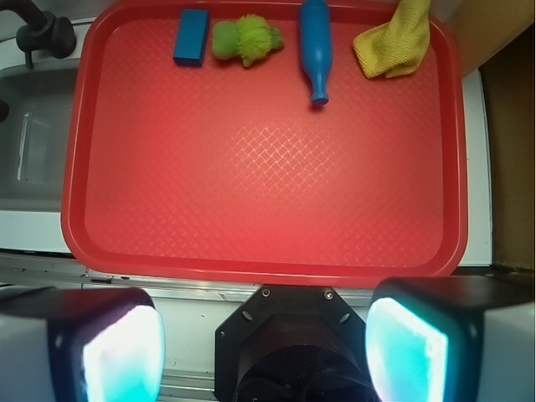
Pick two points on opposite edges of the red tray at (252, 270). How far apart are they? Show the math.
True span: about 39.9 cm
Edges: (69, 144), (464, 144)
Span in the image = 464 - 69 = 395 px
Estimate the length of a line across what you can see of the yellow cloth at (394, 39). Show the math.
True span: about 7.6 cm
Edges: (354, 39), (430, 39)
Span in the image = 430 - 354 = 76 px
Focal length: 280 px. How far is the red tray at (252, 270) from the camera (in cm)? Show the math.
Depth = focal length * true span / span in the image = 280 * 39.9 / 395 = 28.3 cm
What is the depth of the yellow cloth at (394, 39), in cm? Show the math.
Depth = focal length * true span / span in the image = 280 * 7.6 / 76 = 28.0 cm
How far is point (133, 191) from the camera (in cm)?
28.1
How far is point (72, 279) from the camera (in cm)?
27.9
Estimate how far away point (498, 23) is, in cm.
21.0
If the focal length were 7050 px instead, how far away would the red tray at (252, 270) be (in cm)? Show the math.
Depth = focal length * true span / span in the image = 7050 * 39.9 / 395 = 712.1 cm
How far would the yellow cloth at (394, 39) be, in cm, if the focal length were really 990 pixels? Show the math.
Depth = focal length * true span / span in the image = 990 * 7.6 / 76 = 99.0 cm
